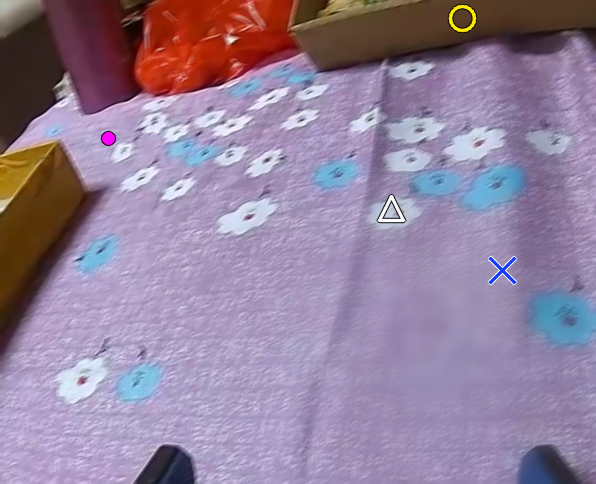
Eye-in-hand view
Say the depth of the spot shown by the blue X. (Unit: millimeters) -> 154 mm
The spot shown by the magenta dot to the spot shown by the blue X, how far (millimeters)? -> 303 mm
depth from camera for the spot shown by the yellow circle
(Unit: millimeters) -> 253 mm
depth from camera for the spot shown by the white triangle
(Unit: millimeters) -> 195 mm
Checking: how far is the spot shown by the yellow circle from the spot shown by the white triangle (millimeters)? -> 142 mm
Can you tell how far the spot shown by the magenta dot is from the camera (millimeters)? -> 351 mm
